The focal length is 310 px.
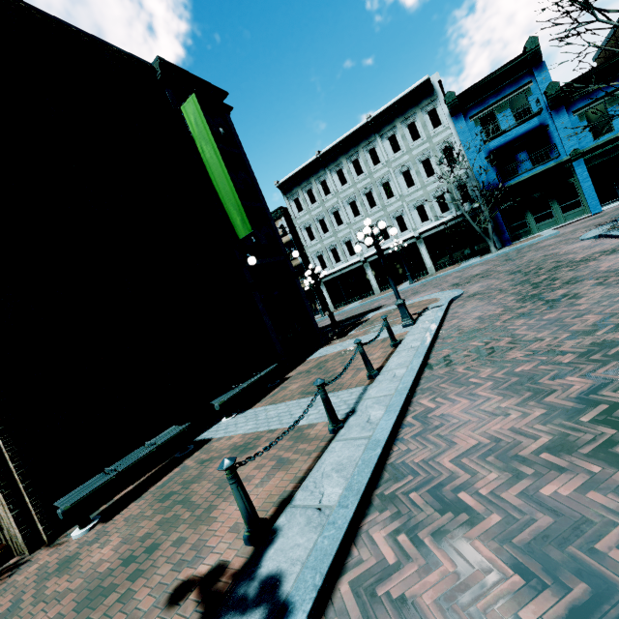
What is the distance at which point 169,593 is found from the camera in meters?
3.00

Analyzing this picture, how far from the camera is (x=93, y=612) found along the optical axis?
3.16 m

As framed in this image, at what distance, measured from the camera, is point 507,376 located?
4.61m

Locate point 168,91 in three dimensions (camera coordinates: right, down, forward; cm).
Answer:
(-501, -777, 1102)

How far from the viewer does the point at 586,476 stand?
8.30 feet

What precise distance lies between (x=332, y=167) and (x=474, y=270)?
16.1 m

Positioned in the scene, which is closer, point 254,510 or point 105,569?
point 254,510

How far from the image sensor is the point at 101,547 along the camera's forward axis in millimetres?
4379

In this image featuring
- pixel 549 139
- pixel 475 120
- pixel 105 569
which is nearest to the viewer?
pixel 105 569

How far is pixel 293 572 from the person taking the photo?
2609 millimetres

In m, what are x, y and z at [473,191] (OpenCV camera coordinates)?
(12.24, -8.77, 23.11)

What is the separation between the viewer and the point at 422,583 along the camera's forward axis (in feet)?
7.34

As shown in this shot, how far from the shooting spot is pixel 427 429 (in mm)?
4102

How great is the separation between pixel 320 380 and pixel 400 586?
2769 millimetres

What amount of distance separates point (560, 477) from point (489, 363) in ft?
9.45

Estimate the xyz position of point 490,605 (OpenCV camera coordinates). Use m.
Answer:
(1.14, 1.86, 1.94)

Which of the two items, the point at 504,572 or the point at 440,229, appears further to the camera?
the point at 440,229

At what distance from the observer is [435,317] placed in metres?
9.52

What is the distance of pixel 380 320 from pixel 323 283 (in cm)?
1768

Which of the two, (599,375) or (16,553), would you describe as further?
(16,553)

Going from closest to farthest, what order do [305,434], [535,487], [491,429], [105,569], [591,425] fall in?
[535,487], [591,425], [491,429], [105,569], [305,434]

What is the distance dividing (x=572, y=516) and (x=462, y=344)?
15.4ft

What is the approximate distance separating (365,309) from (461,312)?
38.1 feet
